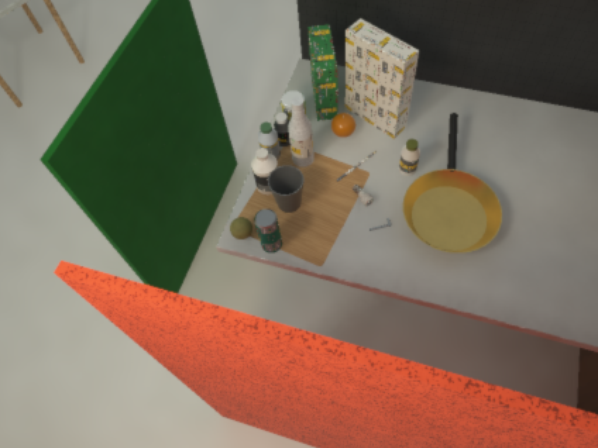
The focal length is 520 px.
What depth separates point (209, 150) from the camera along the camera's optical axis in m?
1.982

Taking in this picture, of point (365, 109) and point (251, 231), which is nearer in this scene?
point (251, 231)

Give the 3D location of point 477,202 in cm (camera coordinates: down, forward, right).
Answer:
(-5.7, 131.6, 45.7)

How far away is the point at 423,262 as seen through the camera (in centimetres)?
125.1

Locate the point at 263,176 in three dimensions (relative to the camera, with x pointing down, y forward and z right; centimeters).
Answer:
(-12.0, 130.1, -9.0)

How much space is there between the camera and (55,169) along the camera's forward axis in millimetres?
1189

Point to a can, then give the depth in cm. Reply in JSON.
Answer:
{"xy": [268, 230], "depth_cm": 118.5}

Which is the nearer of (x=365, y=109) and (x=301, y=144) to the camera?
(x=301, y=144)

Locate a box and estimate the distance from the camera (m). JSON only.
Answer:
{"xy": [323, 72], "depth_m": 1.322}

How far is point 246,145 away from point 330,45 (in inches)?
41.81

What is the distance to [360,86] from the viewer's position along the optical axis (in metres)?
1.376

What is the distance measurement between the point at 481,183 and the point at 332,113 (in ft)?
1.493

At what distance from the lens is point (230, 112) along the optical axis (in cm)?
246.6

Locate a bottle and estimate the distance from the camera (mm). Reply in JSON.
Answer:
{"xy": [301, 134], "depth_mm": 1289}

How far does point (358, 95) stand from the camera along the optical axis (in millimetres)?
1409

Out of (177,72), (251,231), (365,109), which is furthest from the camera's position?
(177,72)

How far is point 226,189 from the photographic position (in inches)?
88.67

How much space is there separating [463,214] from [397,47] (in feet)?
1.464

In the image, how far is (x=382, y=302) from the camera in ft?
6.420

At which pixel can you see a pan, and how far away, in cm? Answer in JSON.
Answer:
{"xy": [452, 206], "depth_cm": 131.6}

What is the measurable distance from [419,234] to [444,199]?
0.126m
